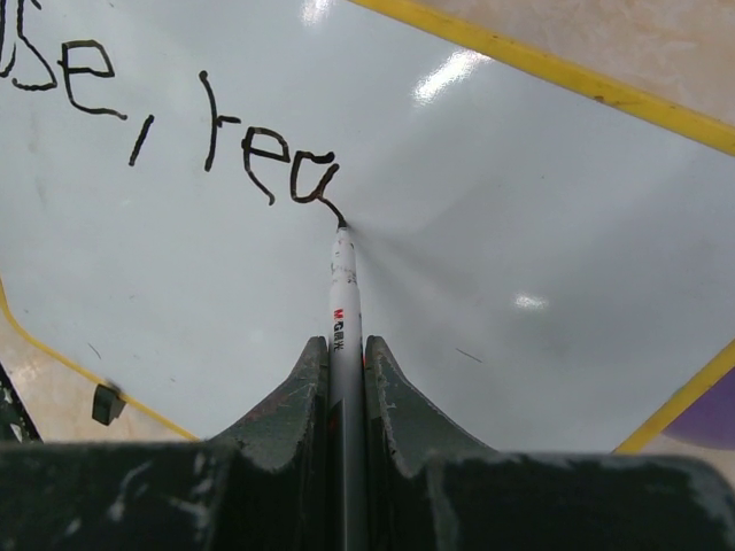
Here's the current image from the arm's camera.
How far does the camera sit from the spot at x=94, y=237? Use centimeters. 24.1 cm
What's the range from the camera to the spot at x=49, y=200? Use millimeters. 241 mm
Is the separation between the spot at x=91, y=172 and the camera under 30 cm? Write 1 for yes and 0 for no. 1
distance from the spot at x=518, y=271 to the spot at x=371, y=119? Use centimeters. 6.2 cm
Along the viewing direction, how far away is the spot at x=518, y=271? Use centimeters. 14.9 cm
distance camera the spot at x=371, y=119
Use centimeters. 14.1 cm
